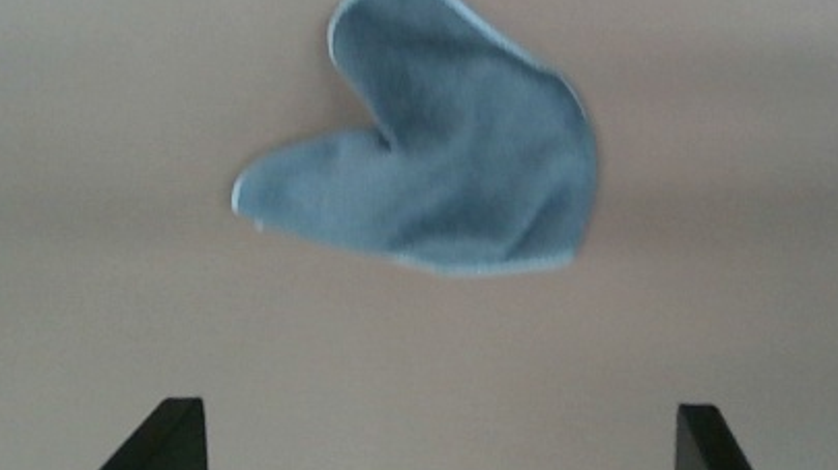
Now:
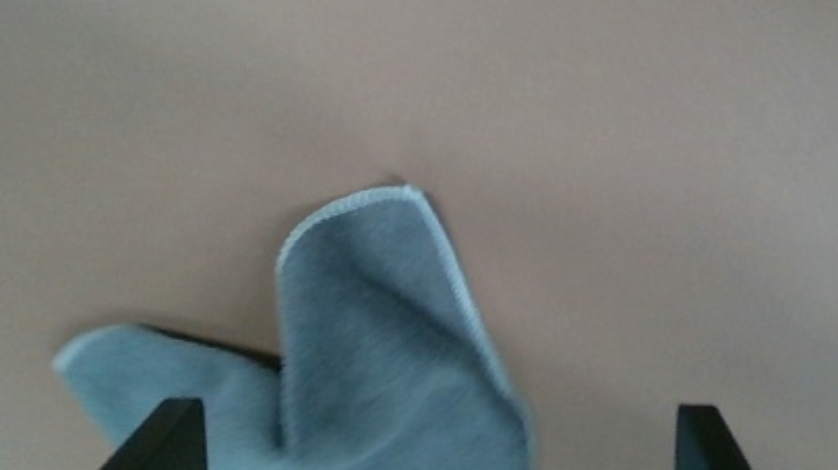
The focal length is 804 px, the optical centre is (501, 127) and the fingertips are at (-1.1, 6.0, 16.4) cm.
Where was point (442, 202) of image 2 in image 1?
out of view
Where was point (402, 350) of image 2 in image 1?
[440, 61]
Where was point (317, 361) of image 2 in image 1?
[384, 90]
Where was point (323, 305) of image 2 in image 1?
[370, 57]
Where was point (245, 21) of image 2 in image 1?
out of view
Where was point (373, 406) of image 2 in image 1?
[441, 106]
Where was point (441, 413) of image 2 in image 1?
[493, 94]
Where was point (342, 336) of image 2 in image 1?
[392, 68]
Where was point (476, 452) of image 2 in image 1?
[535, 112]
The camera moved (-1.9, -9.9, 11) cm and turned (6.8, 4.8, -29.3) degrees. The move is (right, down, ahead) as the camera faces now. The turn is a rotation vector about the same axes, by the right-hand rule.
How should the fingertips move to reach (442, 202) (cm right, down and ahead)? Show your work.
In image 1: out of view, so can't triangulate
Depth: about 34.8 cm
Right of the camera = (x - centre x) * depth / focal length = (442 - 501) * 34.8 / 804 = -2.6 cm
Down from the camera = (y - centre y) * depth / focal length = (202 - 127) * 34.8 / 804 = 3.2 cm
From the fingertips = (right, down, depth) - fingertips = (-2.6, 3.2, 34.8) - (-1.1, 6.0, 16.4) = (-1.5, -2.8, 18.4) cm
Would the fingertips close on that exact spot? no
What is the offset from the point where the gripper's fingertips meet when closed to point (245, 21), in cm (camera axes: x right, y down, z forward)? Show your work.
In image 1: out of view, so can't triangulate
Depth: about 33.4 cm
Right of the camera = (x - centre x) * depth / focal length = (245 - 501) * 33.4 / 804 = -10.6 cm
Down from the camera = (y - centre y) * depth / focal length = (21 - 127) * 33.4 / 804 = -4.4 cm
From the fingertips = (right, down, depth) - fingertips = (-10.6, -4.4, 33.4) - (-1.1, 6.0, 16.4) = (-9.5, -10.4, 17.0) cm
Would the fingertips close on that exact spot? no
